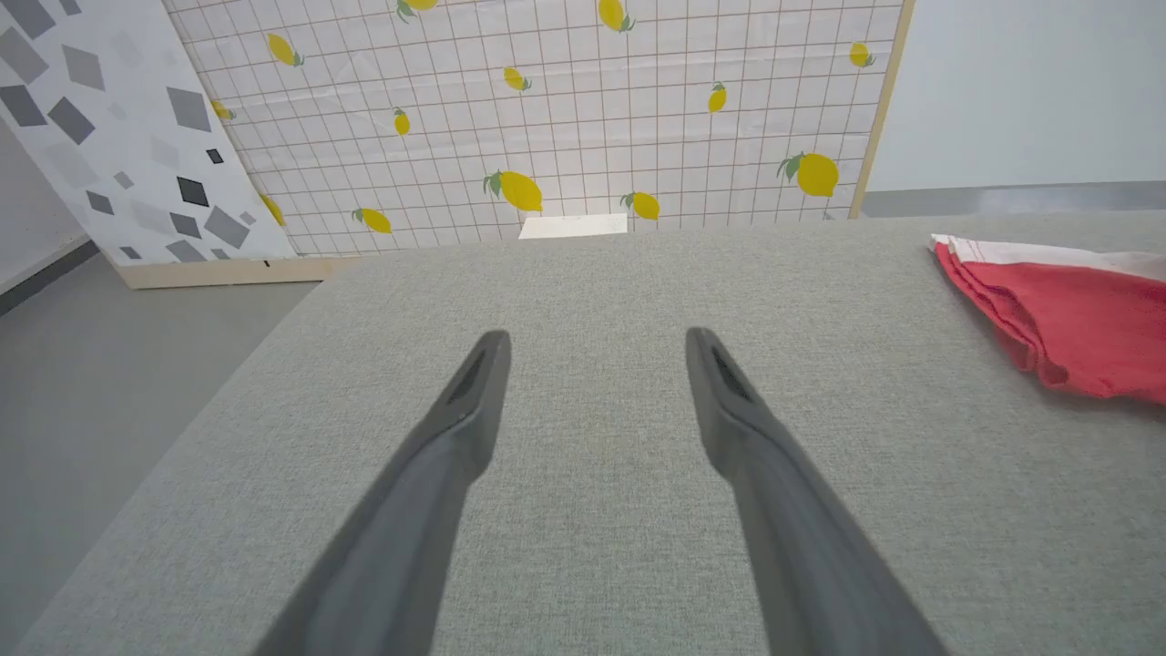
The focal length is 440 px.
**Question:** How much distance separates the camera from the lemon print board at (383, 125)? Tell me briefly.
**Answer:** It's 0.855 m away.

